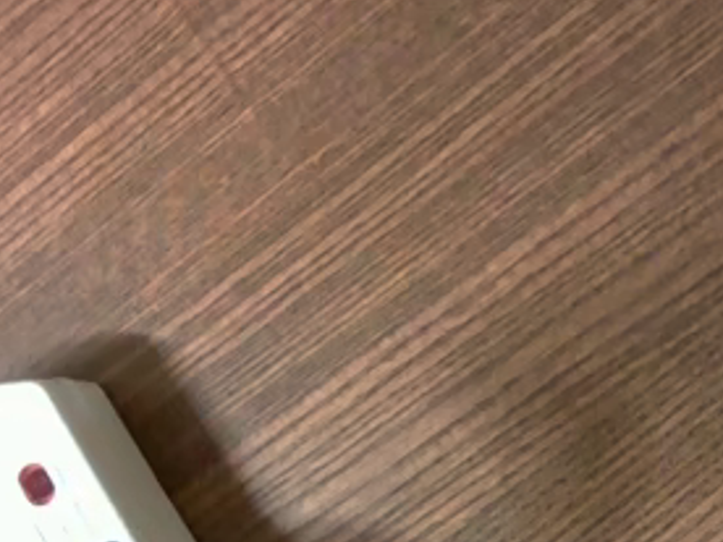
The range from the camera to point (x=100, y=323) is 178 mm.
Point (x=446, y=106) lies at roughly 162 mm from the camera.
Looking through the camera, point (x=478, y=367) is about 152 mm away.
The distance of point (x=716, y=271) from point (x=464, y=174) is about 49 mm.
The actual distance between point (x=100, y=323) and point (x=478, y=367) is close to 77 mm.
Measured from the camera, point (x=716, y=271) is 140 mm away.
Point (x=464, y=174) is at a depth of 158 mm.
